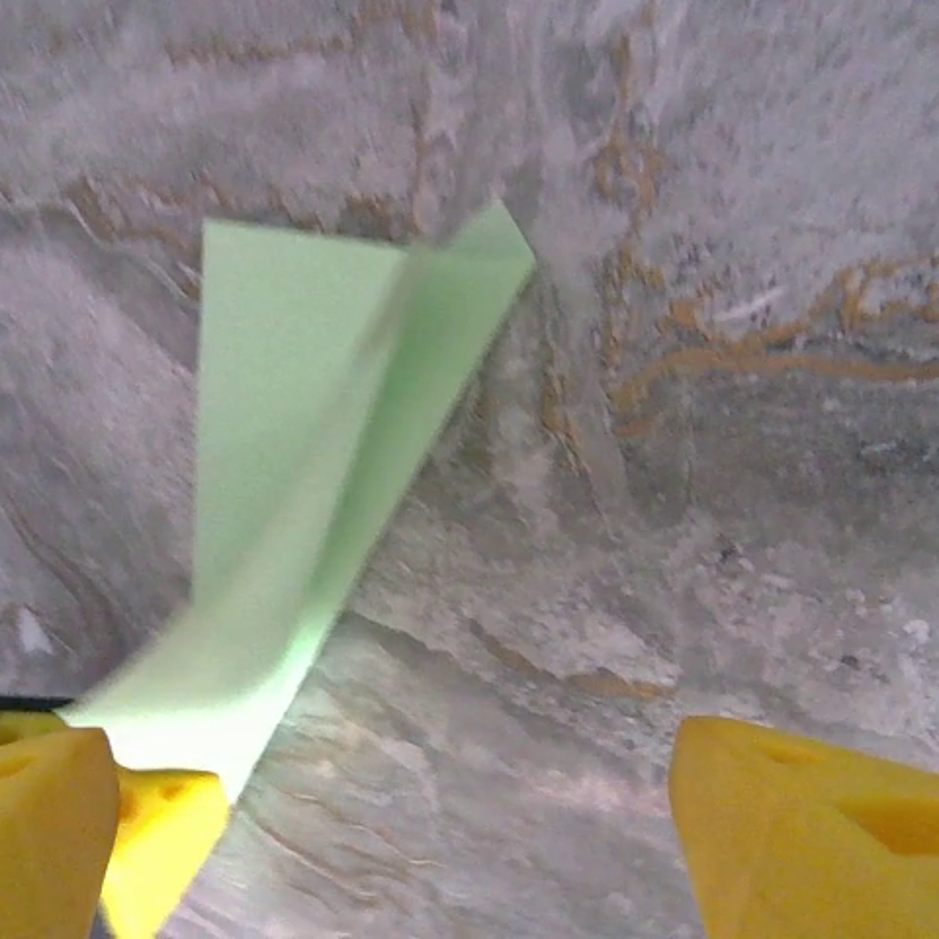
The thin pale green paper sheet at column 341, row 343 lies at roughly 0.16m from the camera.
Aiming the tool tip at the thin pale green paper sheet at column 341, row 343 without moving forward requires 0.01m to the left and 0.03m up.
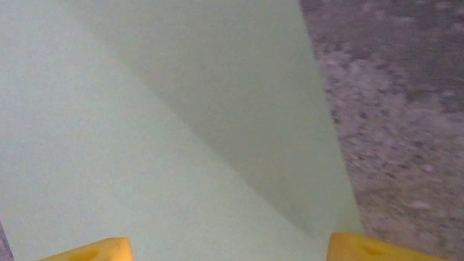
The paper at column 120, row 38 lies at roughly 0.12m from the camera.
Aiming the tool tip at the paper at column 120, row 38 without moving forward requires 0.04m to the left and 0.04m up.
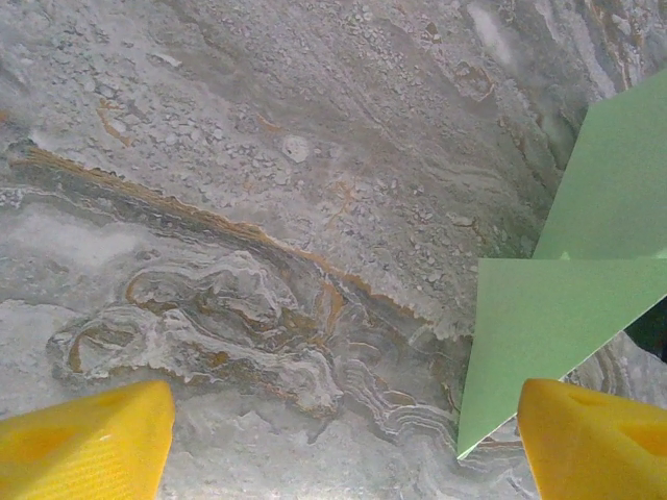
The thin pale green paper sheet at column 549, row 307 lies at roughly 0.16m from the camera.
